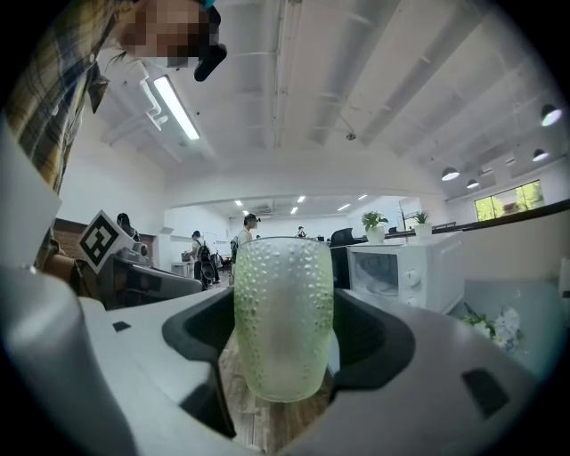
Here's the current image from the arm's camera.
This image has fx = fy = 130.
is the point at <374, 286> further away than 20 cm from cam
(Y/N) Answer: Y
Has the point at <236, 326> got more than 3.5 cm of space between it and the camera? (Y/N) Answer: Y
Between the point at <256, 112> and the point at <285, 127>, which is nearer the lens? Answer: the point at <256, 112>
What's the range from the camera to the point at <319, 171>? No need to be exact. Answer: ~325 cm
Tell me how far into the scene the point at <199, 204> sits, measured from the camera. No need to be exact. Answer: ~306 cm
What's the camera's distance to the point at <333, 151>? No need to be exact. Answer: ~327 cm
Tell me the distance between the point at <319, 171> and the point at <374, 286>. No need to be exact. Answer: ~323 cm
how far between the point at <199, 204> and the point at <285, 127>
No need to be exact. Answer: ~276 cm
